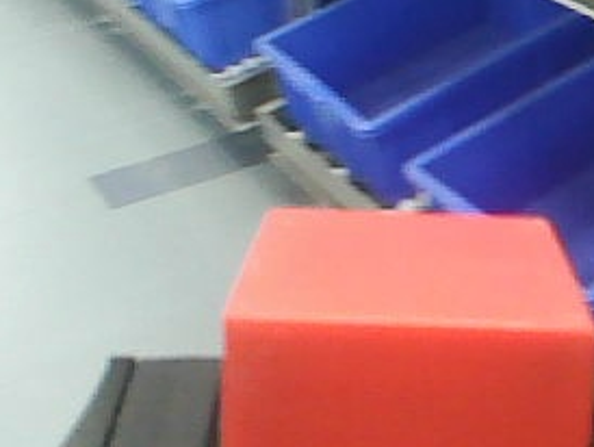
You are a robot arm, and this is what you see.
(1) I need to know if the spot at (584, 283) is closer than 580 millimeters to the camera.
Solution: nope
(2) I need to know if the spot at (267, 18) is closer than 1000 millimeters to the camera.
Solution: nope
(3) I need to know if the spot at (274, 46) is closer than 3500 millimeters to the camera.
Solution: yep
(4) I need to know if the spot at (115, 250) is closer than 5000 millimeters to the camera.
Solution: yep
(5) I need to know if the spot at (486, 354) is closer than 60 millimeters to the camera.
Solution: nope
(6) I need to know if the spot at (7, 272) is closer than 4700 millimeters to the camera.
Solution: yep
